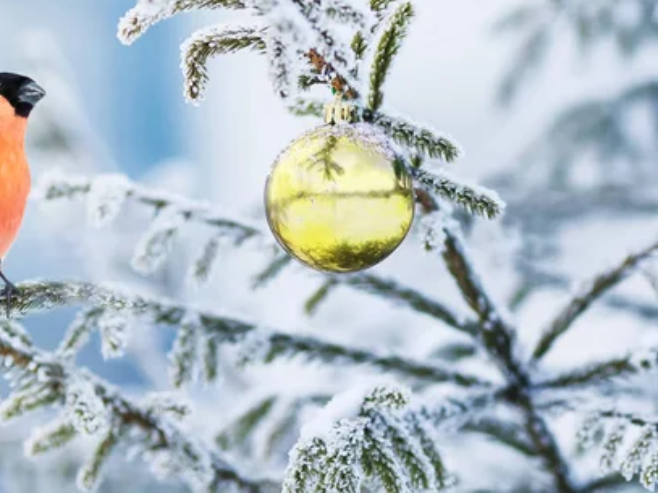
Operator: What's the depth of the christmas ball ornament seen at (340, 196) in this frame in m? Digits only.
Robot: 0.63
Operator: To grasp the christmas ball ornament seen at (340, 196), what opening width is needed in m? Digits only.
Robot: 0.07
